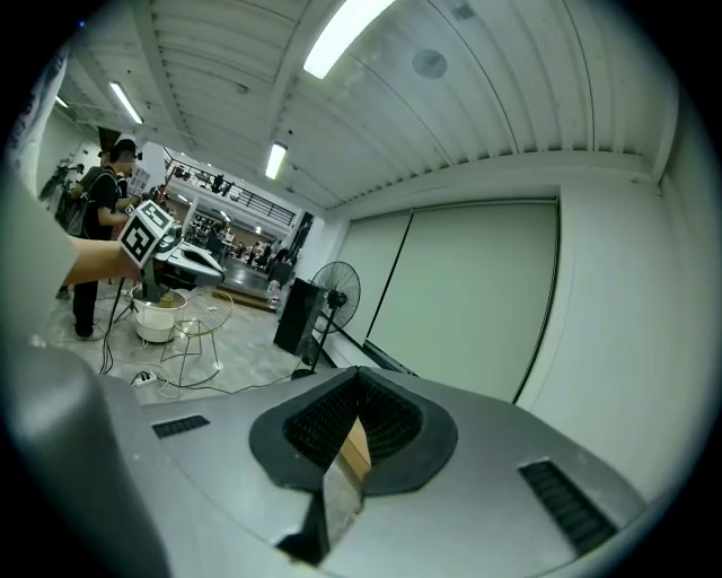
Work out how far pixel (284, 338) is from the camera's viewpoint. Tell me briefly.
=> Pixel (284, 338) sits 2.27 meters from the camera.
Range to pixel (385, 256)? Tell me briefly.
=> Pixel (385, 256) sits 2.44 meters from the camera.
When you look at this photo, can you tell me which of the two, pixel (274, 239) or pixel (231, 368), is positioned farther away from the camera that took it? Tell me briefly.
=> Checking pixel (274, 239) against pixel (231, 368), the farther from the camera turns out to be pixel (274, 239).
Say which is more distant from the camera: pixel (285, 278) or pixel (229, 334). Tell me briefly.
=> Between pixel (285, 278) and pixel (229, 334), the one lying at greater depth is pixel (285, 278).
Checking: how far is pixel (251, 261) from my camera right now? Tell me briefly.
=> The distance between the lens and pixel (251, 261) is 6.75 meters.
